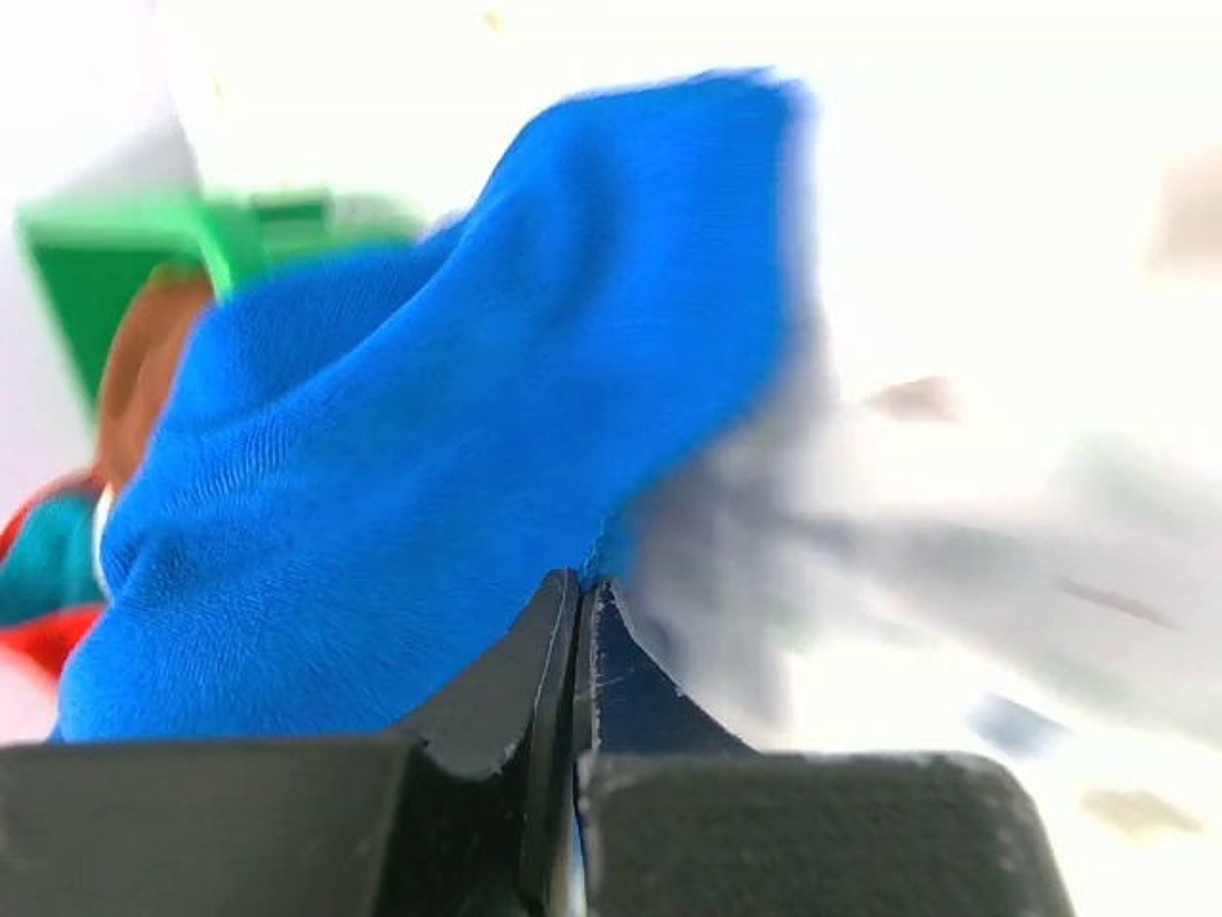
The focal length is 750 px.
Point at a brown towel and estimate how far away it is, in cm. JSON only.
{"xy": [146, 348], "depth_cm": 30.3}
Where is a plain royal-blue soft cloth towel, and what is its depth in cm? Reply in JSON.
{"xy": [405, 430], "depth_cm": 15.8}
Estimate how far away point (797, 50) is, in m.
0.121
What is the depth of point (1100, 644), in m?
0.119
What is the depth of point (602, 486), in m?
0.158
